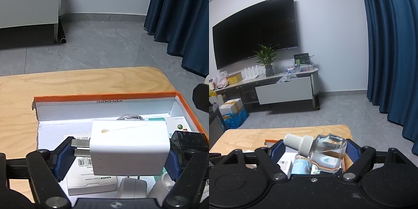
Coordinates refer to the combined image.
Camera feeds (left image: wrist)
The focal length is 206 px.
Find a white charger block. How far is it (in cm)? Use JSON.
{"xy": [129, 145], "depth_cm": 11.0}
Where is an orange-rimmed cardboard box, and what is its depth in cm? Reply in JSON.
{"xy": [146, 106], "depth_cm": 29.0}
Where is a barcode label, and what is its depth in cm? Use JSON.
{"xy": [84, 162], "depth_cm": 20.0}
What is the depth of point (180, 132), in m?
0.221
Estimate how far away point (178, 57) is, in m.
1.200
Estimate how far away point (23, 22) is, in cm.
82.5
